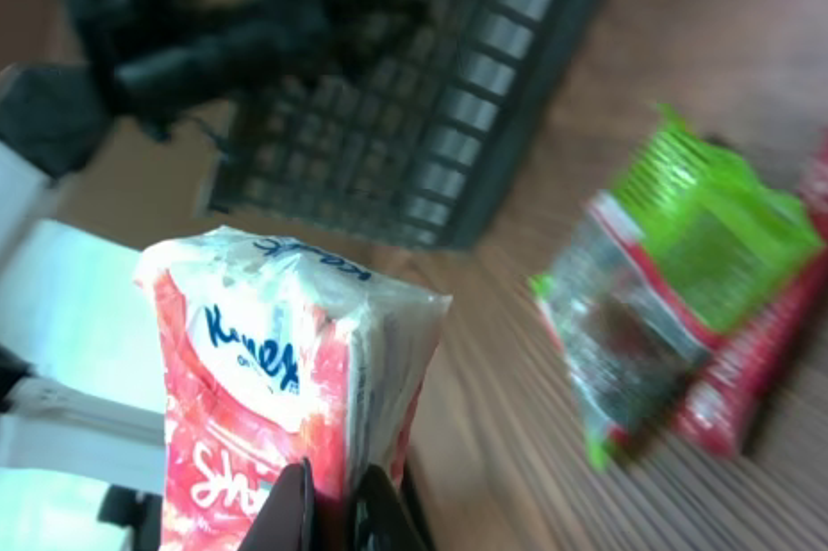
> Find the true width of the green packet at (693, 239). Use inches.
5.4
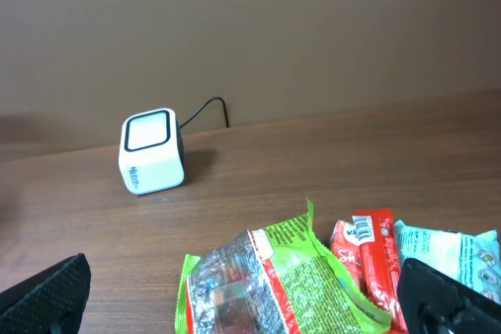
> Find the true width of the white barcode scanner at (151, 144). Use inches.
3.7
